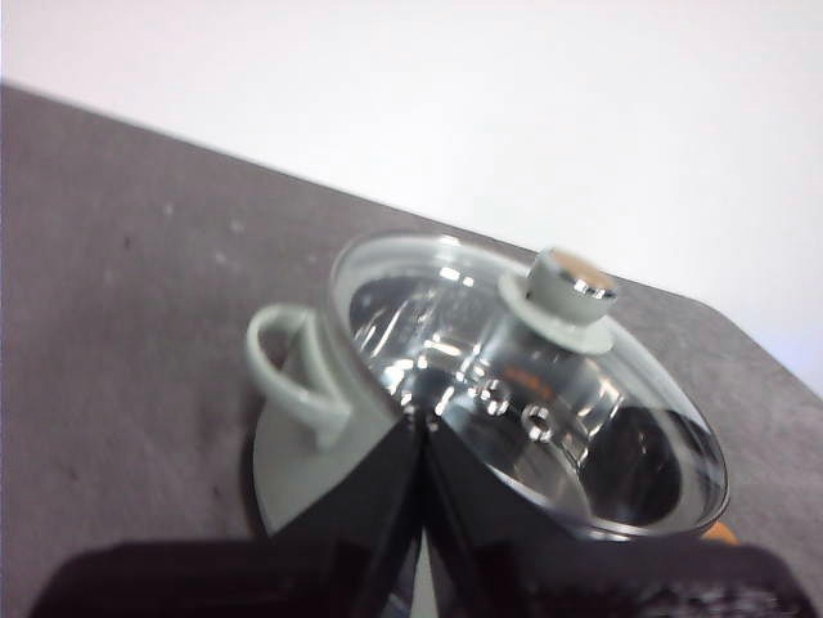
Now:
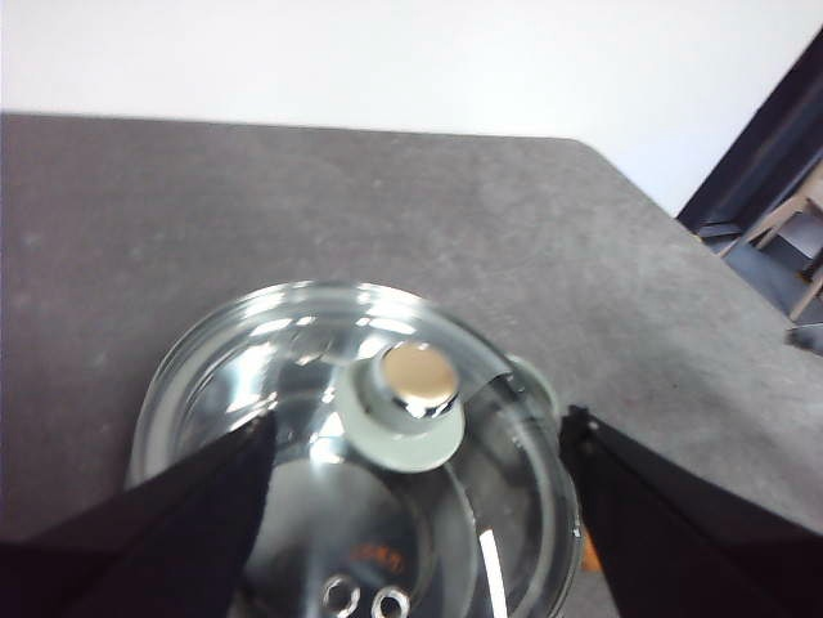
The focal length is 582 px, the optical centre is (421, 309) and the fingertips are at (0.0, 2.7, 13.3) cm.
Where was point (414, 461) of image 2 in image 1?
[567, 339]
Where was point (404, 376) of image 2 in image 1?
[569, 263]
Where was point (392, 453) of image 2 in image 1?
[548, 328]
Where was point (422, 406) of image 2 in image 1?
[583, 284]
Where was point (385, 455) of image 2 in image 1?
[542, 325]
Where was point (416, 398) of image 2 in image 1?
[579, 278]
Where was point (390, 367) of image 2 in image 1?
[558, 256]
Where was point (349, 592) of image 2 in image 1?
[503, 392]
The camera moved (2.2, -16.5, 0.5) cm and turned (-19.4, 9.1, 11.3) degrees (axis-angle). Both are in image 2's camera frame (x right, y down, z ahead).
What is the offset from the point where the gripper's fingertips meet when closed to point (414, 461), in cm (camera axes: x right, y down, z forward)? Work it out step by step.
Same point in image 1: (567, 339)
Lens distortion: small
With the camera's turn undone = (567, 339) rotated by (19.4, -9.1, -11.3) degrees = (459, 119)
Disparity in y = 119 - 461 = -342 px
Pixels from centre = 119 - 309 = -190 px
Depth = (focal length × move down - pixels from centre × move ahead) / disparity = (582 × (-16.5) - (-190) × 0.5) / (-342) = (-9603 - (-95)) / (-342) = -9508 / (-342) = 27.8 cm
Right of the camera = (x - centre x) × depth / focal length = (414 - 421) × 27.8 / 582 = -0.3 cm
Down from the camera = (y - centre y) × depth / focal length = (461 - 309) × 27.8 / 582 = 7.3 cm
From the fingertips = (right, down, depth) - fingertips = (-0.3, 7.3, 27.8) - (0.0, 2.7, 13.3) = (-0.3, 4.6, 14.5) cm
If I closed now, would that point be between the fingertips? no
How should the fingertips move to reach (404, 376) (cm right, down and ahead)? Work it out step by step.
Same point in image 1: (569, 263)
Lens distortion: small
With the camera's turn undone = (569, 263) rotated by (19.4, -9.1, -11.3) degrees = (450, 34)
Disparity in y = 34 - 376 = -342 px
Pixels from centre = 34 - 309 = -275 px
Depth = (focal length × move down - pixels from centre × move ahead) / disparity = (582 × (-16.5) - (-275) × 0.5) / (-342) = (-9603 - (-137.5)) / (-342) = -9465.5 / (-342) = 27.7 cm
Right of the camera = (x - centre x) × depth / focal length = (404 - 421) × 27.7 / 582 = -0.8 cm
Down from the camera = (y - centre y) × depth / focal length = (376 - 309) × 27.7 / 582 = 3.2 cm
From the fingertips = (right, down, depth) - fingertips = (-0.8, 3.2, 27.7) - (0.0, 2.7, 13.3) = (-0.8, 0.5, 14.4) cm
If I closed now, would that point be between the fingertips? no
